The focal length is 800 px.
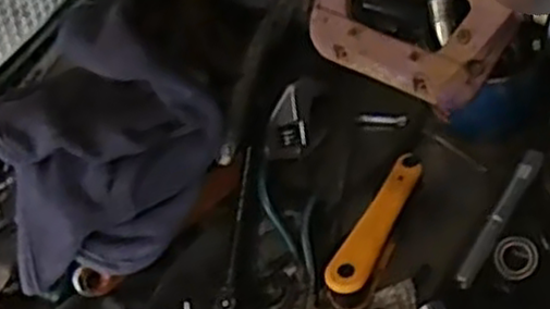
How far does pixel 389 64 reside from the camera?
334 millimetres

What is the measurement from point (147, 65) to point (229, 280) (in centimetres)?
16.0

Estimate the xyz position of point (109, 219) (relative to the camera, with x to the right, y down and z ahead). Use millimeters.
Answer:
(-108, 43, 566)

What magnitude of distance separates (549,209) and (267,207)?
0.22 metres

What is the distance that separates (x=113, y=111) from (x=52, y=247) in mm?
100

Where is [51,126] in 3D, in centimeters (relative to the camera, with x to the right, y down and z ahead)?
(-14.3, -1.8, 56.0)

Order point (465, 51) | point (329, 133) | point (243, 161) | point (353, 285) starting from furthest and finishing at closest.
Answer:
point (329, 133) → point (243, 161) → point (353, 285) → point (465, 51)

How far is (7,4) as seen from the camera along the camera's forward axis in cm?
61.1

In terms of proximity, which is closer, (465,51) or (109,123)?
(465,51)

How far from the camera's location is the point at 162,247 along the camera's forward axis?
575 mm

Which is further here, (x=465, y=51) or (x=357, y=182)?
(x=357, y=182)

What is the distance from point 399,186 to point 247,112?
127 millimetres

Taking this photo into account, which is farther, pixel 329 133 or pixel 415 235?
pixel 329 133

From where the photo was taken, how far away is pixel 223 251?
59.7 centimetres

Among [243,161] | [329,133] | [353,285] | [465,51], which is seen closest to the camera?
[465,51]

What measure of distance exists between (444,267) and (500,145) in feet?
0.39

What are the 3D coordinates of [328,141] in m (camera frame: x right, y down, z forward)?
(0.046, -0.011, 0.687)

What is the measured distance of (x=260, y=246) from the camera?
1.969ft

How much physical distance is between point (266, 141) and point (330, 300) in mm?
136

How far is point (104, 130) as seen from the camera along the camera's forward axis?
0.56 m

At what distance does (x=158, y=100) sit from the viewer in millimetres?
591

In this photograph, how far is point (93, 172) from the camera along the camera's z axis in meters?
0.57

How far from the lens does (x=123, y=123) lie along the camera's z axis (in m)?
0.57
